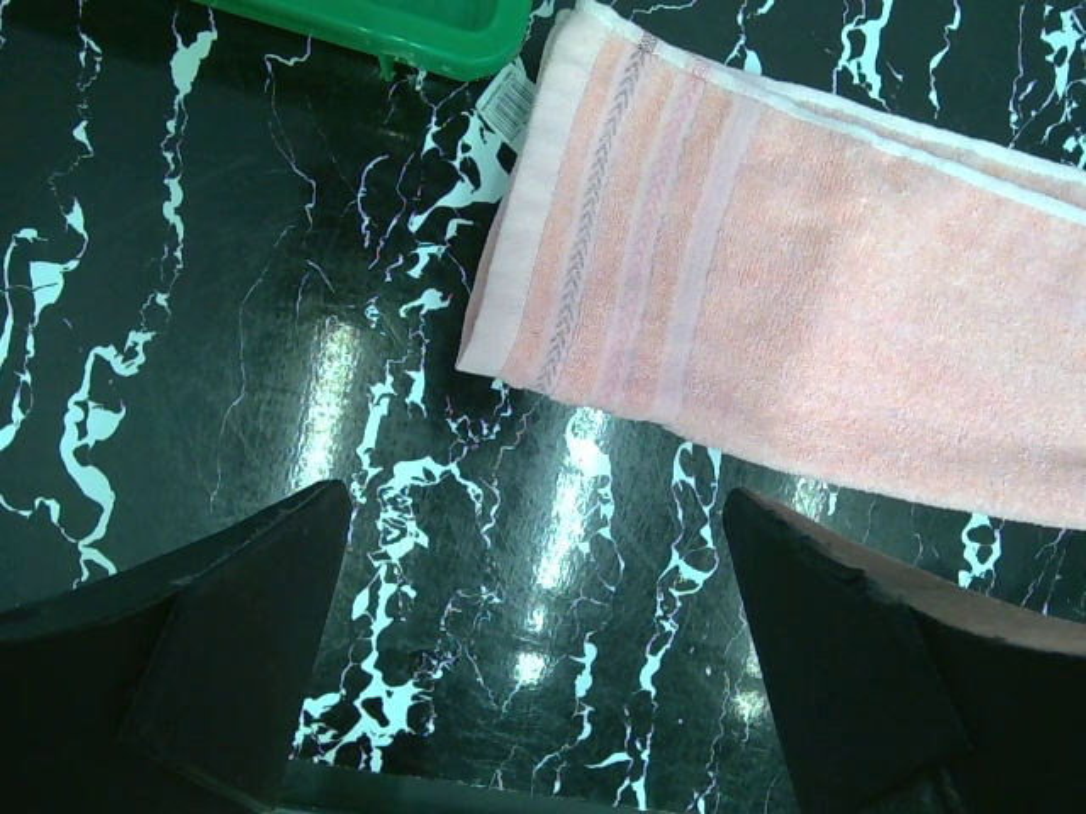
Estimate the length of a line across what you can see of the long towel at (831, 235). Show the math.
Actual span ≈ 17.4 cm
Opposite edges: (760, 464), (871, 110)
Apparent span = √((871 - 760)² + (464 - 110)²) = 371 px
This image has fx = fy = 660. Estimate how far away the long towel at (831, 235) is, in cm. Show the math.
Depth = focal length × actual span / apparent span = 660 × 17.4 / 371 = 31.0 cm
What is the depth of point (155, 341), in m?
0.28
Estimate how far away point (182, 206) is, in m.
0.28
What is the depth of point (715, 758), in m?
0.34
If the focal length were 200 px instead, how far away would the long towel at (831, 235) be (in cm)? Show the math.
Depth = focal length × actual span / apparent span = 200 × 17.4 / 371 = 9.4 cm
